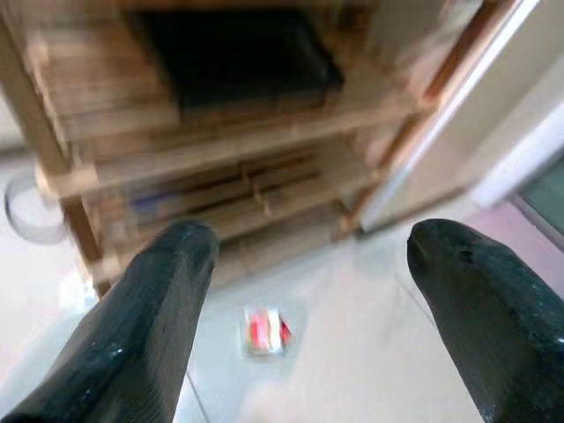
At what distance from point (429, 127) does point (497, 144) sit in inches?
17.31

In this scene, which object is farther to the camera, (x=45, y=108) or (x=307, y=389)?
(x=307, y=389)

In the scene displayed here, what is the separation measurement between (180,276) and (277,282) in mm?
838

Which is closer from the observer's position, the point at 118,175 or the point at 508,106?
the point at 118,175

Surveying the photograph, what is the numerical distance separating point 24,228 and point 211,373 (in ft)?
1.817

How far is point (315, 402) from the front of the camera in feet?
2.426

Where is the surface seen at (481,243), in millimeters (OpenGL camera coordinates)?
(43, -8, -75)

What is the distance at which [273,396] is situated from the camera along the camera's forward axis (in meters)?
0.727

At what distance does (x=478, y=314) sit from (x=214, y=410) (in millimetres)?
744

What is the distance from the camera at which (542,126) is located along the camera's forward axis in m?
0.921

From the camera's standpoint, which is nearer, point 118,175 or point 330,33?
point 118,175

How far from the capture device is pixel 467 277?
2.89 inches

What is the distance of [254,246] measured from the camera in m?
0.853

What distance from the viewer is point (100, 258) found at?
1.960 feet

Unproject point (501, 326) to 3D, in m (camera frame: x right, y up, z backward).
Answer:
(0.040, -0.022, -0.064)

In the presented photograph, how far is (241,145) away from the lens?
0.526 m

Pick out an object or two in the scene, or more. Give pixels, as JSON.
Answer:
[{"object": "rack", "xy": [221, 168]}]

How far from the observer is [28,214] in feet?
2.770
